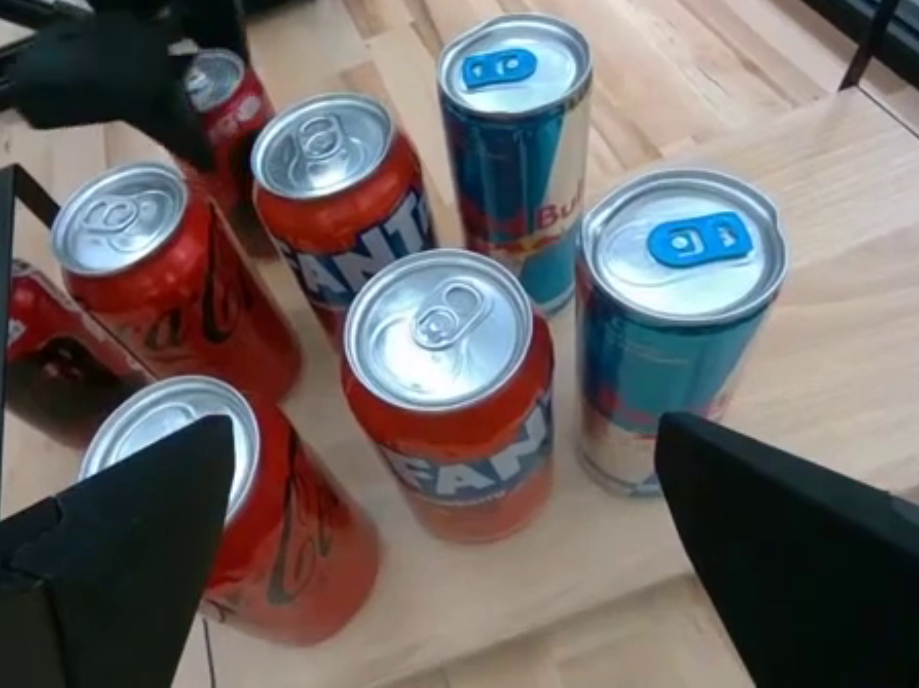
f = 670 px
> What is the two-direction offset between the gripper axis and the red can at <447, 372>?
right by 0.6cm, down by 2.2cm
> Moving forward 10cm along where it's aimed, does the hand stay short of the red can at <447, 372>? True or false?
false
